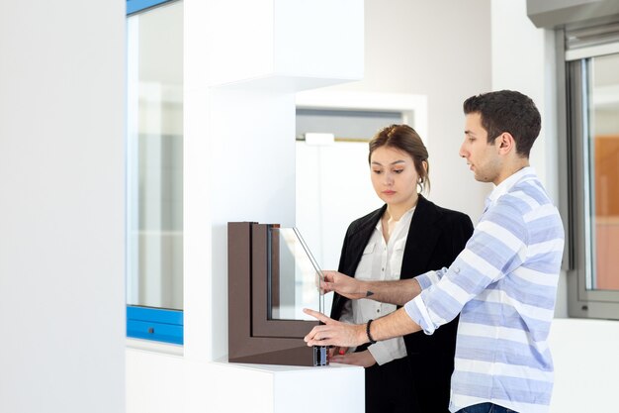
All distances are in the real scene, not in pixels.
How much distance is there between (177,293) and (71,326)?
2.05 metres

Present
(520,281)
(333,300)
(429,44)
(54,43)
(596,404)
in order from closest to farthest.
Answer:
1. (54,43)
2. (520,281)
3. (333,300)
4. (596,404)
5. (429,44)

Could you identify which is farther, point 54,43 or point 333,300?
point 333,300

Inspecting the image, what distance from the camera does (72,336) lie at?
964mm

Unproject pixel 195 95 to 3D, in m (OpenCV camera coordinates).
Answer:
(-0.30, -0.29, 2.25)

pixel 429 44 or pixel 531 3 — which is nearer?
pixel 531 3

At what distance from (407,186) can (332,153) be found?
201 centimetres

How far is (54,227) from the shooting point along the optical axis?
96cm

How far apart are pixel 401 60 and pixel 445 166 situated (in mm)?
618

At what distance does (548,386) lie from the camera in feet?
6.55

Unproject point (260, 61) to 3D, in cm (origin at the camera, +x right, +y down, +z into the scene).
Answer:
(-12, -35, 204)

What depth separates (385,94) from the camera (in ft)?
15.0

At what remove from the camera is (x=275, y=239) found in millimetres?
2109

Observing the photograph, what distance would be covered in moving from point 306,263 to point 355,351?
1.62 ft

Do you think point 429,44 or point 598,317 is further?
point 429,44

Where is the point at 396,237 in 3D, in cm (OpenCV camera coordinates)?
(26, 9, 251)

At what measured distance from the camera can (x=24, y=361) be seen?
0.94 m

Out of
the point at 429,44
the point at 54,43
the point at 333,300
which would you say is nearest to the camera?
the point at 54,43

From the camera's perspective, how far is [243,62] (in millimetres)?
2102

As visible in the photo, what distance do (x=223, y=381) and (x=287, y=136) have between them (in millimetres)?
696

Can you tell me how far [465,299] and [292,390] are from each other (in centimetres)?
45

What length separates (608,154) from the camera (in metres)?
3.55

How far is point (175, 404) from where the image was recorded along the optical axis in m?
2.29
